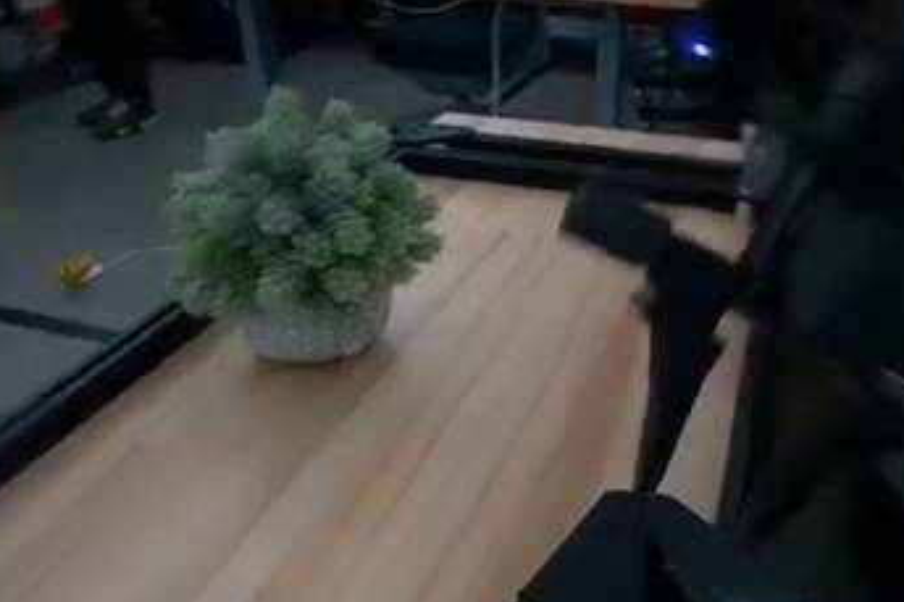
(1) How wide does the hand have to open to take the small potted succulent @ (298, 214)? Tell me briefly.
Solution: The small potted succulent @ (298, 214) is approximately 109 mm in width.
